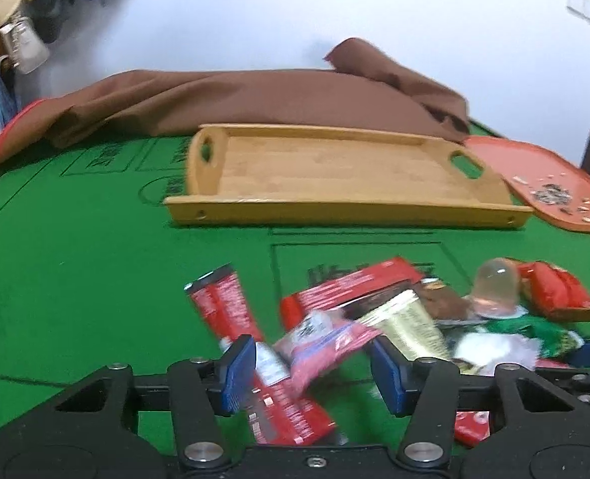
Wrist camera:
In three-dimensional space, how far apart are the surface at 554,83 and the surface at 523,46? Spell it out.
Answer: two hundred five millimetres
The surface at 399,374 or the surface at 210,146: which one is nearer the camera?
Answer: the surface at 399,374
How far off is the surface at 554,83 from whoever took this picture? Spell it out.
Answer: one thousand sixty-nine millimetres
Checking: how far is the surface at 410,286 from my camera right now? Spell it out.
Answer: two hundred thirty millimetres
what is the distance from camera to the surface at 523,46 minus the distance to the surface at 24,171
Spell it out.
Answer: five hundred seventy-one millimetres
